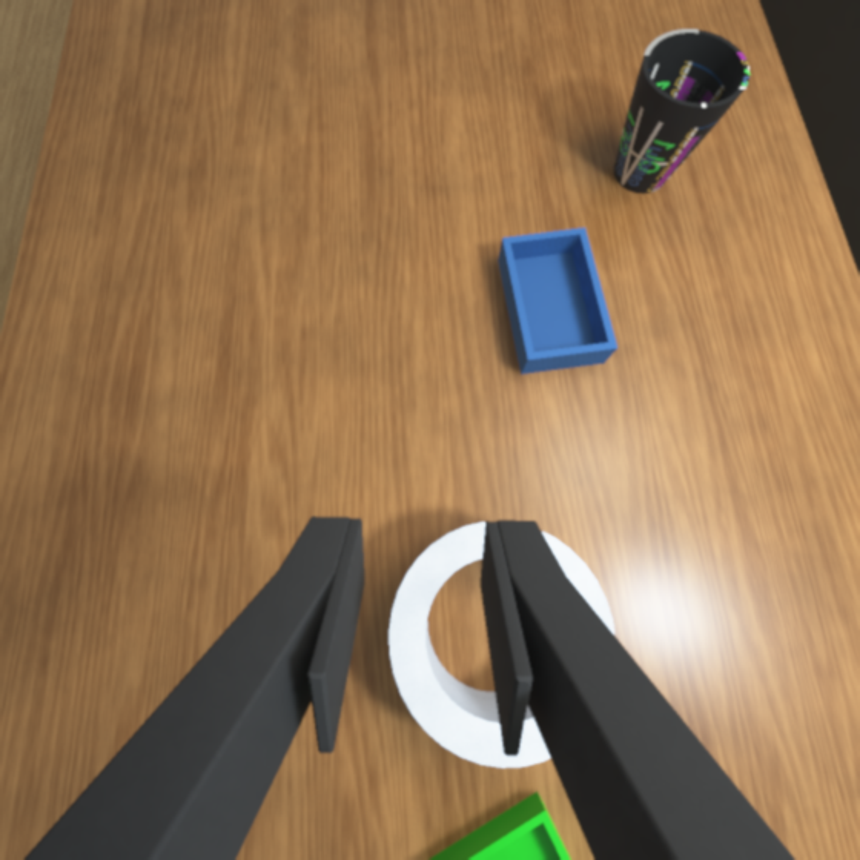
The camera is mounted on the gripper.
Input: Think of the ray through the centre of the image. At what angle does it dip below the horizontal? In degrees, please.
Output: 75
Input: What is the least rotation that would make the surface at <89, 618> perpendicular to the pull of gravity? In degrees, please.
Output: 0
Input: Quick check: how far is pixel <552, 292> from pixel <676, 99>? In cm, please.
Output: 12.9
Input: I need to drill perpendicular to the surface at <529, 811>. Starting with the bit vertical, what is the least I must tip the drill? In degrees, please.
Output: 89
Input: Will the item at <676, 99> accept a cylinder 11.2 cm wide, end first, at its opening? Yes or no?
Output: no
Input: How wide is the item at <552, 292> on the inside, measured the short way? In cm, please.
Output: 4.9
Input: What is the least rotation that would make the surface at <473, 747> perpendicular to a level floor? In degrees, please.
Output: 90
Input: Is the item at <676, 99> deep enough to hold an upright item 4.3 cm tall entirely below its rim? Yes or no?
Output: yes
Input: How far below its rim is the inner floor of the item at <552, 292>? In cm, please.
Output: 2.0
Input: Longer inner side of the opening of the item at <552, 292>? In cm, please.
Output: 8.3
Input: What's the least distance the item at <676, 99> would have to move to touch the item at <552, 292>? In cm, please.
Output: 6.6
